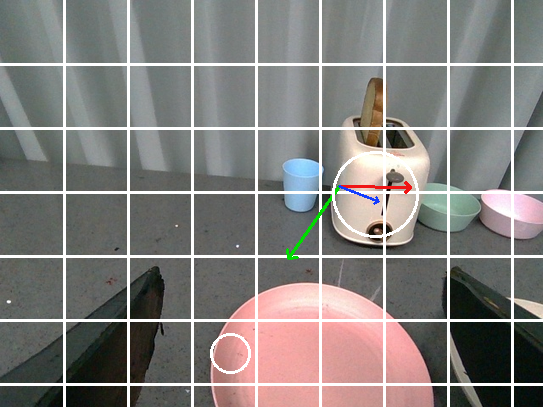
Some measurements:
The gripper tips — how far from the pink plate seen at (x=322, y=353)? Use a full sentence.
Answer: Right now, the pink plate seen at (x=322, y=353) is 33.0 cm from the gripper tips.
